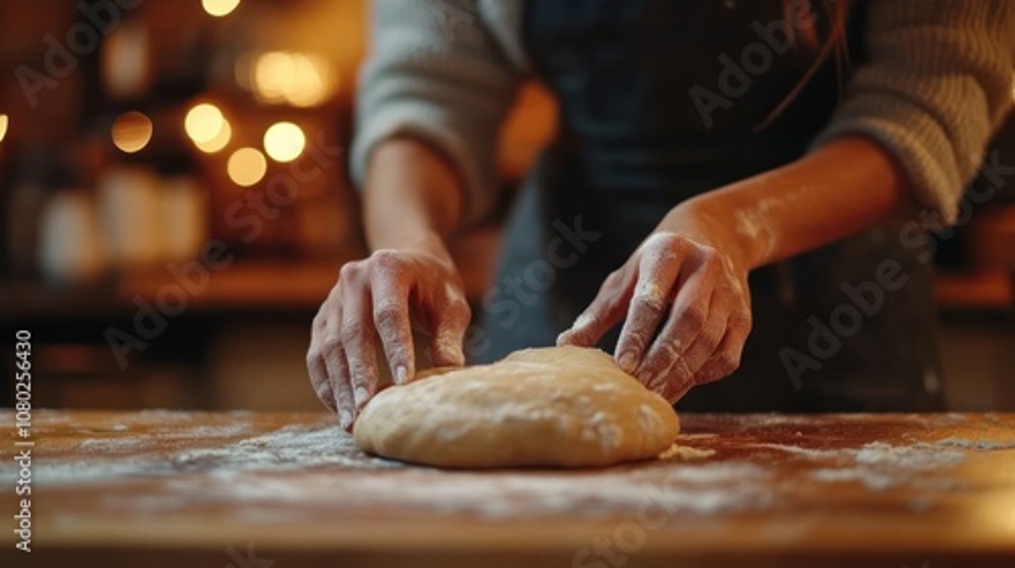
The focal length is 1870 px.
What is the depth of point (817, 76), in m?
1.806
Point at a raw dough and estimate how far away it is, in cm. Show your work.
Pixel: (520, 416)
Endpoints: (358, 420), (670, 408)
Apparent size = √((670 - 358)² + (420 - 408)²) = 312 px
Physical size ≈ 22.0 cm
Distance from the camera = focal length · physical size / apparent size = 1870 · 22.0 / 312 = 131.9 cm
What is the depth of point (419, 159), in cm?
187.7
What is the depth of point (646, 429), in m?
1.311
